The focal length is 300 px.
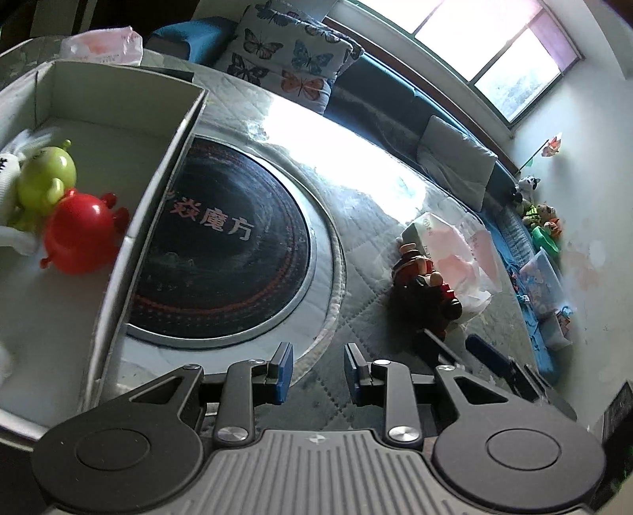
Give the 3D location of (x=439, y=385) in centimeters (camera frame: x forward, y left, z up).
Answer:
(8.6, -4.0, -3.4)

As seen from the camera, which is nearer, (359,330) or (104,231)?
(104,231)

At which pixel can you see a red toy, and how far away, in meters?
(81, 238), 0.123 meters

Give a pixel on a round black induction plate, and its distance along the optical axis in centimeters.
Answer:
[222,254], 22.9 centimeters

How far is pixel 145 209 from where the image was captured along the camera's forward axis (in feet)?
0.41

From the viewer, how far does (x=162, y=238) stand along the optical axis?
20.5cm

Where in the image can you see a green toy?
(46,178)

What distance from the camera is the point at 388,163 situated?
51.6cm

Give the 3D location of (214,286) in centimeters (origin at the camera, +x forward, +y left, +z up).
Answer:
(21.0, 7.6, -0.5)

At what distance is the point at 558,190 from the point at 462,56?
4.720 ft

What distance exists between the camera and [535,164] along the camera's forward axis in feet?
6.25

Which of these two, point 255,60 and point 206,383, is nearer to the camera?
point 206,383

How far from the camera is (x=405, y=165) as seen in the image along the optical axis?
1.852ft

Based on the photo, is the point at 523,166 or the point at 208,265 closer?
the point at 208,265

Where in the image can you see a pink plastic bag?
[103,46]

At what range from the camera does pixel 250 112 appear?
1.199 ft

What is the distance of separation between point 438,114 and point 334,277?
1.87 meters

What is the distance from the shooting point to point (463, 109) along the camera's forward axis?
2066mm

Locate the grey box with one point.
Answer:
[158,198]

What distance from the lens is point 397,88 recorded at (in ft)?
4.84

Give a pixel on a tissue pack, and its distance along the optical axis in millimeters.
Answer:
[459,254], 304 millimeters

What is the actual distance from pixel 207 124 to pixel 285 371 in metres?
0.32

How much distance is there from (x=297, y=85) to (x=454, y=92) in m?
1.63
